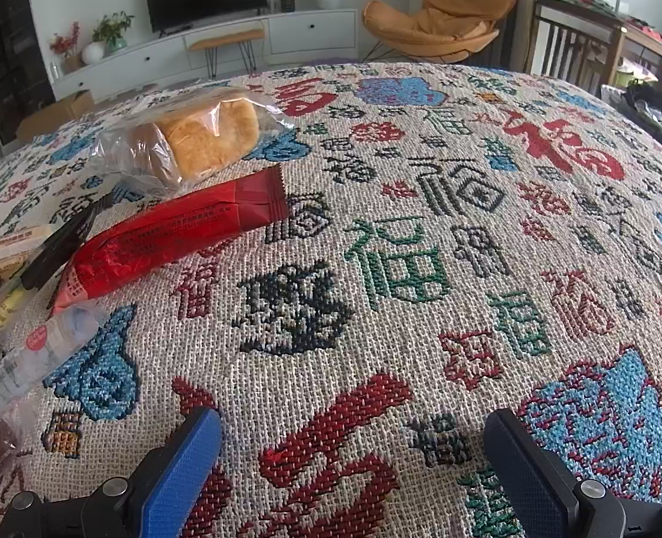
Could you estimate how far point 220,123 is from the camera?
0.668ft

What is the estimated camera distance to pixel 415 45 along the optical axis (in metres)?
1.441

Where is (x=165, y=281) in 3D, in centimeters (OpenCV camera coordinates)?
(-7.9, 0.4, 16.2)

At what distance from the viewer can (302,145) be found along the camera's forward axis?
24.8 centimetres

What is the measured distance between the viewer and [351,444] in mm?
107

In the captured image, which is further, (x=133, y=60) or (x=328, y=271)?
(x=133, y=60)

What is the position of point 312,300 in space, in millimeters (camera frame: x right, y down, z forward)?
(-8, 13, 149)

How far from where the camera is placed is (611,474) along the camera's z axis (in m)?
0.086

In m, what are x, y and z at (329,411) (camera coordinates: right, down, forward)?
(-0.001, 0.047, 0.115)

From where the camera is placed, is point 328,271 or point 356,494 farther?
point 328,271

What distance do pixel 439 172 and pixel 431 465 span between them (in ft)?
0.568

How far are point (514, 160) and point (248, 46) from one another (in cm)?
253.5

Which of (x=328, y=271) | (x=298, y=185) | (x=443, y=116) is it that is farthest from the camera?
(x=443, y=116)

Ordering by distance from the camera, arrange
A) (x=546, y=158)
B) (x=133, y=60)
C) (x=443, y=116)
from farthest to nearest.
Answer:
1. (x=133, y=60)
2. (x=443, y=116)
3. (x=546, y=158)

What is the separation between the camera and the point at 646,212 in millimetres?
196

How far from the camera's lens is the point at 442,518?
87 millimetres

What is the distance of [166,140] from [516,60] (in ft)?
7.949

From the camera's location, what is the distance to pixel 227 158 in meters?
0.222

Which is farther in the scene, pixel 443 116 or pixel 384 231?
pixel 443 116

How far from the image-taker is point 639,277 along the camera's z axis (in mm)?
152

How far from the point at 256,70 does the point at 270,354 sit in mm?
2635

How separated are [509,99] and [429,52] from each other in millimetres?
1399

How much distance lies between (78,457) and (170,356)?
0.058m
